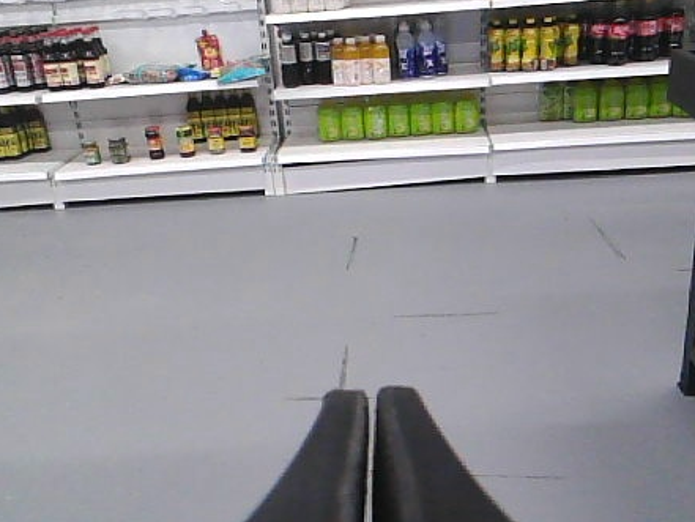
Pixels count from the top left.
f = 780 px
Query: How far is pixel (390, 295) from where the picture was taken? Use m. Number only.
Result: 2.31
Query: What's the range from the camera to pixel (423, 472)? Use m. Number only.
Result: 0.09
Query: Is pixel (585, 55) at less than 7 m from the camera? Write 1 for yes and 0 for no.
Result: 1
Query: how far is it pixel (390, 295) to pixel (334, 163)
Use m. Number only.
Result: 1.06
Query: Please tell me whether pixel (572, 421) or pixel (334, 163) is farther from the camera.
Result: pixel (334, 163)
